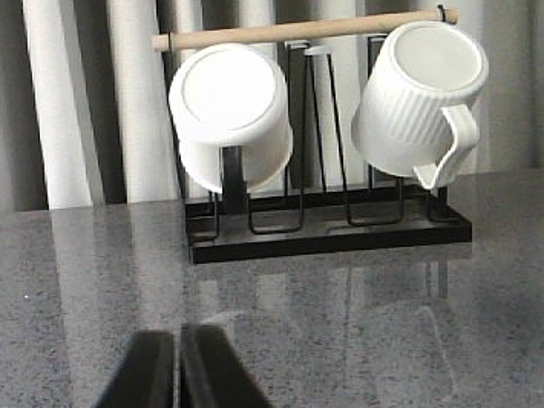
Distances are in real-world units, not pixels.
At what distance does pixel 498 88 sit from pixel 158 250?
393 mm

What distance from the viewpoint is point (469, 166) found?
0.803m

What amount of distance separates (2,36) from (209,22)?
0.209m

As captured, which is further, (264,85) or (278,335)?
(264,85)

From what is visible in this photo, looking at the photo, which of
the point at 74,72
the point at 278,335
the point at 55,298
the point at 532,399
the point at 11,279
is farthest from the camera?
the point at 74,72

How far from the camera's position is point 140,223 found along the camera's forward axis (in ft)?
2.283

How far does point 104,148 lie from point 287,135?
269 mm

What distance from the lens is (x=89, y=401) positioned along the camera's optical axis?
15.78 inches

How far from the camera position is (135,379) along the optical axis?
0.094 meters

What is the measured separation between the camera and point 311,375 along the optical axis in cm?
42.0

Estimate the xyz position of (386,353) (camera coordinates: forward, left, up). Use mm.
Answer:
(442, -65, -85)

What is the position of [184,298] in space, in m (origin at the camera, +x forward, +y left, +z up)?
(0.526, 0.061, -0.066)

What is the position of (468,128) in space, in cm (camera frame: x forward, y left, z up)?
(53.6, -13.4, 5.2)

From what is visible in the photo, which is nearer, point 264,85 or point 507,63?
point 264,85

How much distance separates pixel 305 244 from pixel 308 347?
16.3 cm

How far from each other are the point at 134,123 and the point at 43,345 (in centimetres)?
33.3

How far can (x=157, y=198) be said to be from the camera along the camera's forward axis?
0.778 meters

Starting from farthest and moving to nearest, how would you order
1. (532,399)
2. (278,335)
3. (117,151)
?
(117,151), (278,335), (532,399)

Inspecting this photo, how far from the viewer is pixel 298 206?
71.4 cm

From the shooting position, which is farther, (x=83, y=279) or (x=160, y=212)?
(x=160, y=212)

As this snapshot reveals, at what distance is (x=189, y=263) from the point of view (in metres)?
0.594

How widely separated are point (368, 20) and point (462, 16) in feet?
0.602

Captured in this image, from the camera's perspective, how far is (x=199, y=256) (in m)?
0.590
